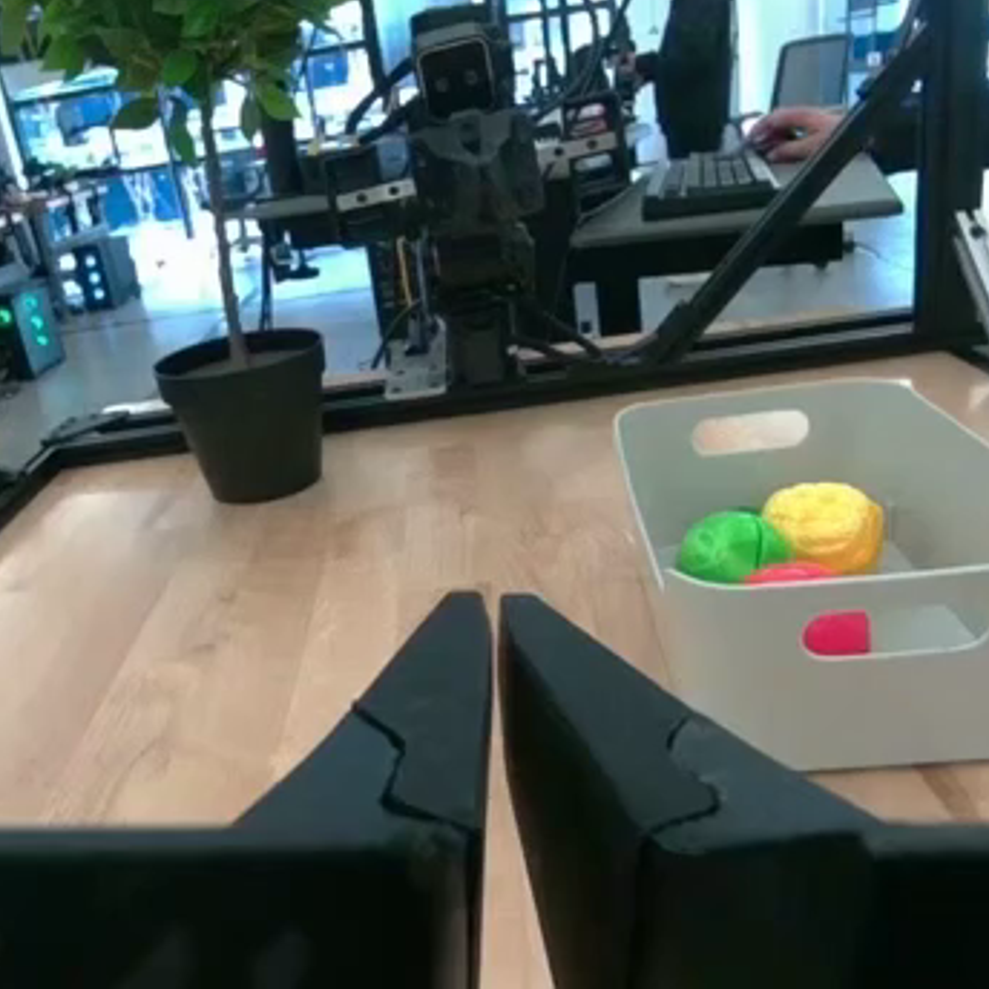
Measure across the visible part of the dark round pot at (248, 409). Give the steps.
Real span ≈ 9.3 cm
Opposite edges: (184, 431), (319, 405)
Apparent span = sqrt((319 - 184)^2 + (431 - 405)^2) = 137 px
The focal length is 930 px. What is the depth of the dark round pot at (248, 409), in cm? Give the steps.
Depth = focal length * real span / apparent span = 930 * 9.3 / 137 = 63.1 cm
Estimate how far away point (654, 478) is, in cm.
47.0
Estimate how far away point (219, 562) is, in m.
0.57
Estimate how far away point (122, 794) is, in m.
0.38
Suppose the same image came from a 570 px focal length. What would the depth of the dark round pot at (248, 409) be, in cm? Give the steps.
Depth = focal length * real span / apparent span = 570 * 9.3 / 137 = 38.7 cm
